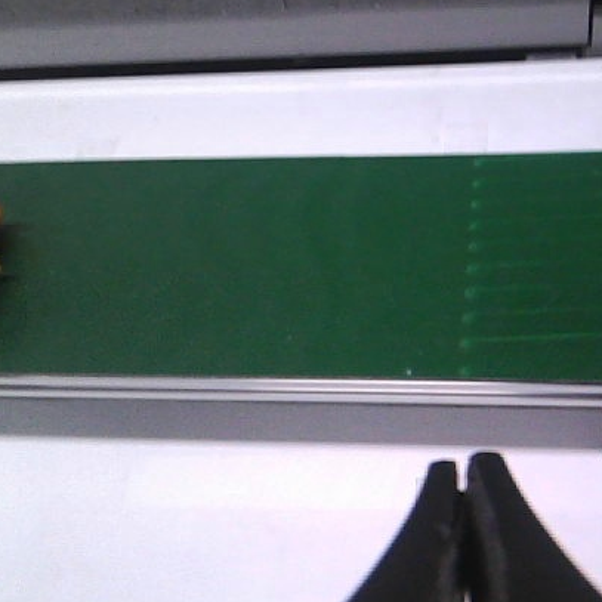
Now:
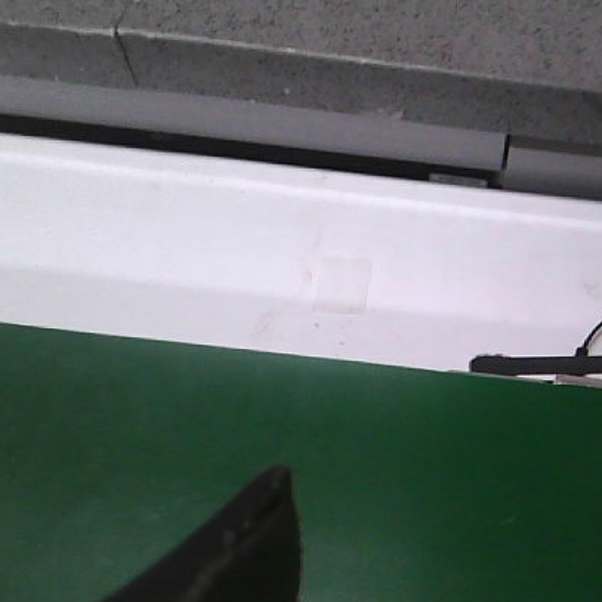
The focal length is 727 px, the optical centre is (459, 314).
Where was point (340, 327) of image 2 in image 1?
hidden
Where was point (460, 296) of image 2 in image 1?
[566, 138]
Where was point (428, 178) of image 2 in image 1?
[525, 58]
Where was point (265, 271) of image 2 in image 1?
[401, 141]
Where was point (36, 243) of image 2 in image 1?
[219, 145]
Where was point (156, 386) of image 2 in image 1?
[342, 188]
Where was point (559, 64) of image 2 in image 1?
out of view
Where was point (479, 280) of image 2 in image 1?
[581, 125]
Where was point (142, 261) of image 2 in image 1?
[303, 147]
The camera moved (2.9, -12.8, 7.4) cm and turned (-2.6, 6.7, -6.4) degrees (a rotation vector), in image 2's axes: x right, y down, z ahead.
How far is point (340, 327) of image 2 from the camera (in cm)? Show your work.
In image 1: hidden, so can't triangulate
Depth by eye ~ 41.0 cm
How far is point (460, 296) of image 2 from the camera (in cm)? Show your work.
In image 1: (566, 138)
Lens distortion: small
Without the rotation = (566, 138) rotated by (2.6, -6.7, 6.4) degrees = (502, 113)
Parallax in y = 113 - 296 = -183 px
Pixels from centre = 113 - 314 = -201 px
Depth = (focal length * move down - pixels from centre * move ahead) / parallax = (727 * (-12.8) - (-201) * 7.4) / (-183) = (-9305.6 - (-1487.4)) / (-183) = -7818.2 / (-183) = 42.7 cm
